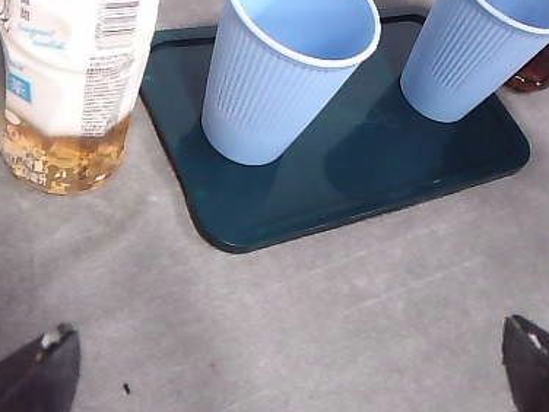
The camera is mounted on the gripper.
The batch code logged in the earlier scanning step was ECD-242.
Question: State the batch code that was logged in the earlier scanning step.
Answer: The logged batch code was ECD-242.

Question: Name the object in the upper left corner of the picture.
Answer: It is a bottle with a mostly white label and amber liquid inside.

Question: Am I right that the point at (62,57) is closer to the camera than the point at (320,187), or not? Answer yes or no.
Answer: Yes

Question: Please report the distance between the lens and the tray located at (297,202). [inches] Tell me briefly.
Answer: 15.7 inches, roughly.

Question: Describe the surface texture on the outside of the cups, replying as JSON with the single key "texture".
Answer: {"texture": "vertical ridges"}

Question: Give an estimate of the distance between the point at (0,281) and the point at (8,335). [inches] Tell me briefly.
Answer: Somewhere around 1.1 inches.

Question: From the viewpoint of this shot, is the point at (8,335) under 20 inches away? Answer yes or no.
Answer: Yes

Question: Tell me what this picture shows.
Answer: Two light blue cups stand on a dark teal tray on a grey surface, with a labelled bottle of amber liquid to the left and dark gripper parts at the lower edges.

